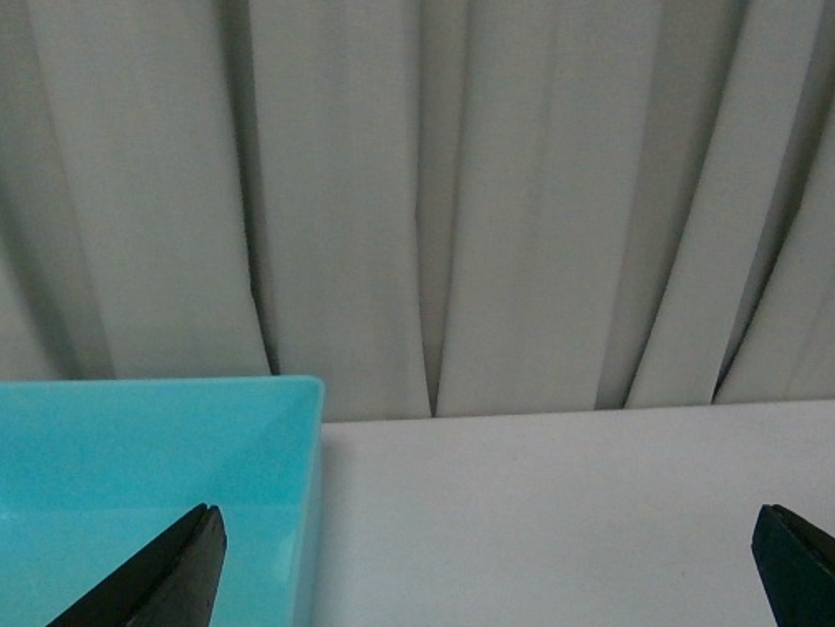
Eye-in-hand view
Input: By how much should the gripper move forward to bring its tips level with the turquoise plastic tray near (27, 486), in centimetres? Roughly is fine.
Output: ~27 cm
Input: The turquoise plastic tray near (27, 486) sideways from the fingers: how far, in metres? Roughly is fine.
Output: left: 0.27 m
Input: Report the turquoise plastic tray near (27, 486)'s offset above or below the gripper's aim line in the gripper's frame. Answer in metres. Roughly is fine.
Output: down: 0.22 m
